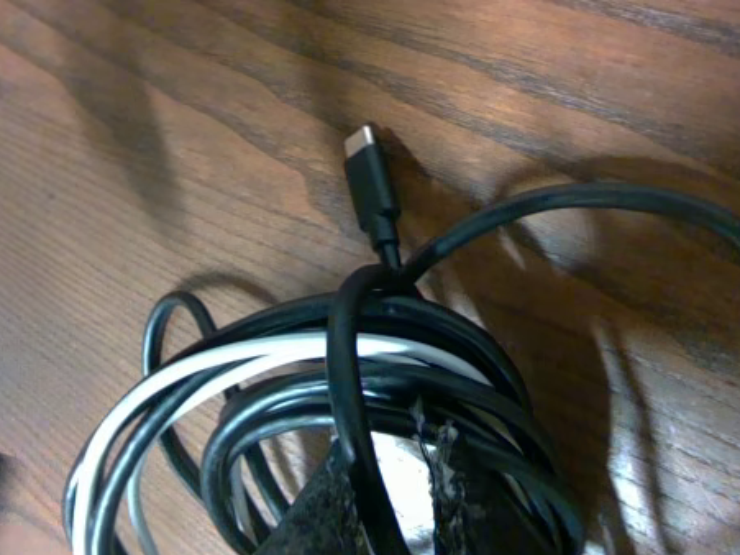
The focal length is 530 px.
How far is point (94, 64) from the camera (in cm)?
17.2
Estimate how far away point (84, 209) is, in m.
0.188
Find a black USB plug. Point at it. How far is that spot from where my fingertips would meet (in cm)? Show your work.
Where the fingertips would meet: at (384, 489), depth ≈ 9.5 cm
Black USB plug: at (374, 197), depth ≈ 12.1 cm
Forward = object depth - fingertip depth = 12.1 - 9.5 = 2.6 cm
Right of the fingertips ≈ -0.2 cm
Down from the fingertips ≈ -5.6 cm
Distance = √(forward² + right² + down²) = √(2.6² + (-0.2)² + (-5.6)²) = 6.2 cm
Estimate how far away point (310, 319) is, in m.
0.106
